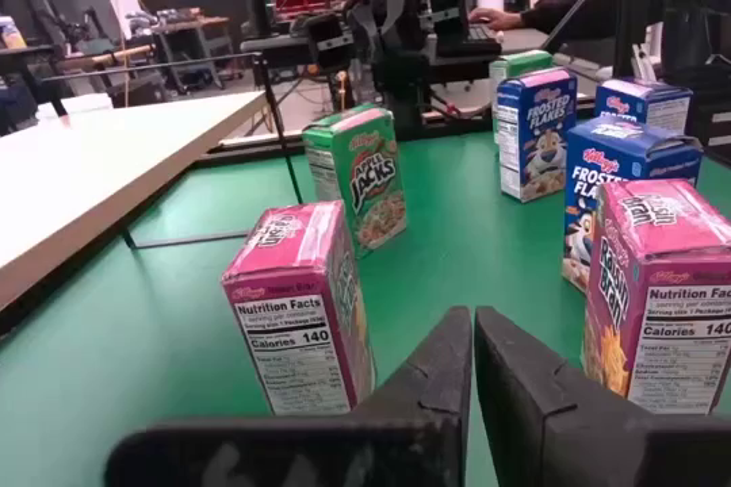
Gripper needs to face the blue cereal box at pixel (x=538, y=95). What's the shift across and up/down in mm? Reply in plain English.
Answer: Shift 94 millimeters right and 49 millimeters up.
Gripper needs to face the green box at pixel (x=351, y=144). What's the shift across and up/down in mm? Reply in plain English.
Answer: Shift 80 millimeters left and 11 millimeters up.
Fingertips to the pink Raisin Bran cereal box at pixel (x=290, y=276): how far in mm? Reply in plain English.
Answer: I'd put it at 93 millimeters.
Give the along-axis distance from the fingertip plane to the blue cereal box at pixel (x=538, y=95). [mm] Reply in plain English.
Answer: 364 millimeters along the approach axis.
